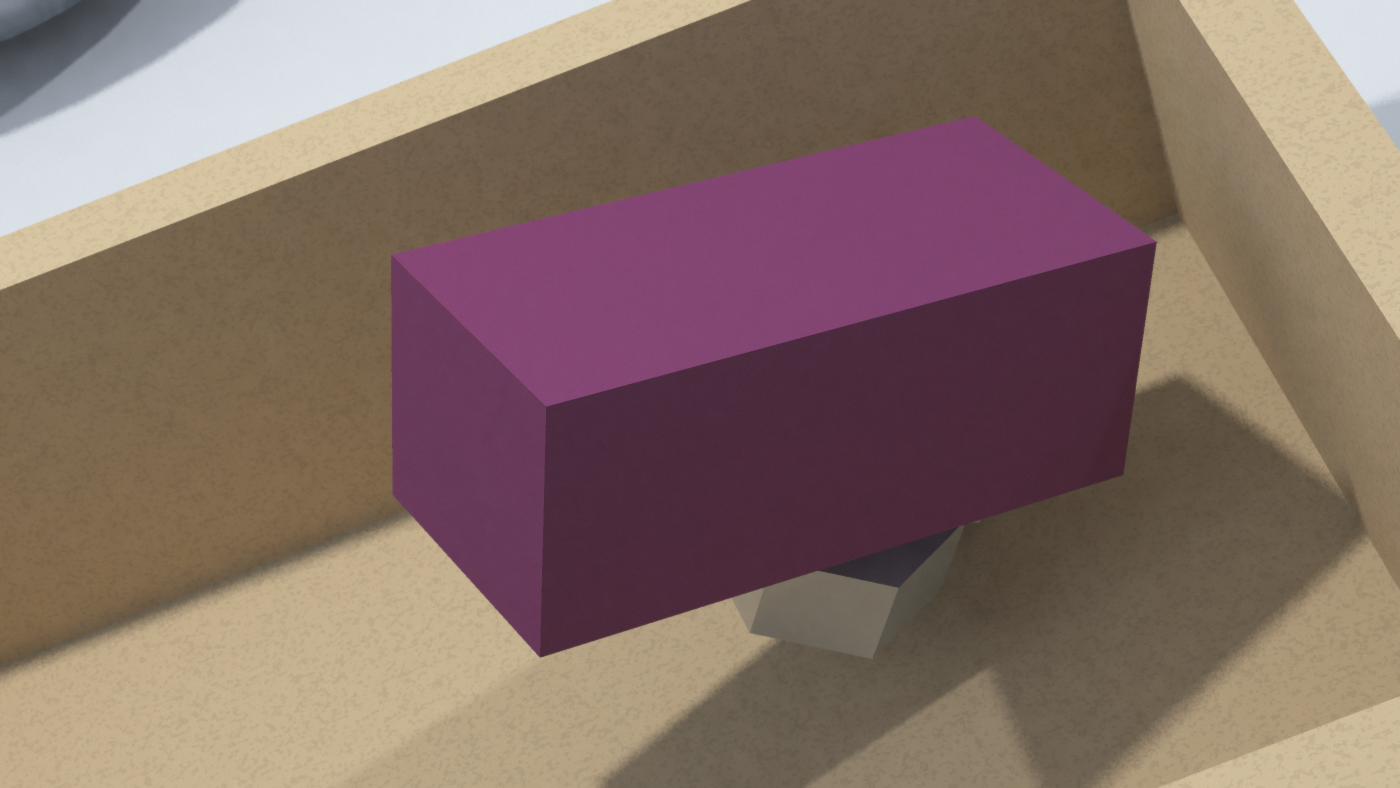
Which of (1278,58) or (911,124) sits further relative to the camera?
(911,124)

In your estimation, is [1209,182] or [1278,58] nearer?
[1278,58]

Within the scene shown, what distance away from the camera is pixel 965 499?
426 millimetres

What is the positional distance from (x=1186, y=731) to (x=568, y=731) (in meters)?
0.097

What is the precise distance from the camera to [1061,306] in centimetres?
41.7

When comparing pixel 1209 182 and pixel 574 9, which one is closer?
pixel 1209 182

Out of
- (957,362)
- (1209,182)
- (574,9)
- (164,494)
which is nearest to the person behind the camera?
(957,362)

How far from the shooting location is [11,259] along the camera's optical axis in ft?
1.558

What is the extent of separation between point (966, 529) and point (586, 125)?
0.087 metres

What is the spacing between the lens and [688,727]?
1.515ft

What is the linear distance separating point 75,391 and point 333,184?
56 millimetres

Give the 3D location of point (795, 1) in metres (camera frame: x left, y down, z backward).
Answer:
(-0.015, -0.061, -0.469)

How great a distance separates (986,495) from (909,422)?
22 mm

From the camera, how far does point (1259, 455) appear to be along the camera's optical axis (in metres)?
0.468

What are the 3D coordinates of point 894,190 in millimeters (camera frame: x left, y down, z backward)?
(-28, -29, -431)

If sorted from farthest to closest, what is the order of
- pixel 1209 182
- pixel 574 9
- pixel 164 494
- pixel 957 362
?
pixel 574 9, pixel 164 494, pixel 1209 182, pixel 957 362

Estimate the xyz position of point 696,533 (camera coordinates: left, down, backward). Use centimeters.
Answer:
(0.0, 1.8, -40.1)

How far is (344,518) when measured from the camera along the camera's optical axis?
1.688ft

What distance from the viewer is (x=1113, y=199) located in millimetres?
508

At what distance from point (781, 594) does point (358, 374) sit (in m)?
0.095

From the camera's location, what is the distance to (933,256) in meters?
0.414

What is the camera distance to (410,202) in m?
0.477

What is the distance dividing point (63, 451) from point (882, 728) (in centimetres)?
14.3
